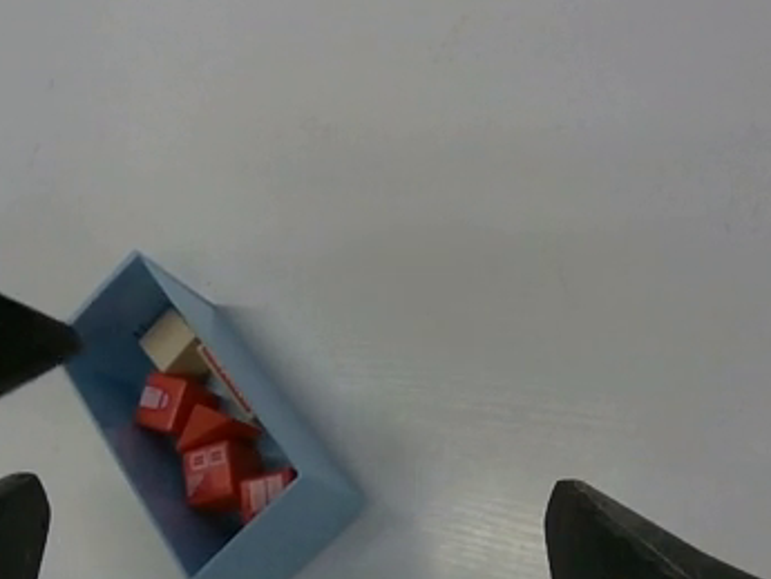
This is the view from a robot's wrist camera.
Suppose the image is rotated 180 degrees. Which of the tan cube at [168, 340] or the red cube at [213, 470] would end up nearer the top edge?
The red cube.

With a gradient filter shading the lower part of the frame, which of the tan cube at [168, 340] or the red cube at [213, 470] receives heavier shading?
The red cube.

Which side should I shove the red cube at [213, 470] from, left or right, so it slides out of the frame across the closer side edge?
Right.

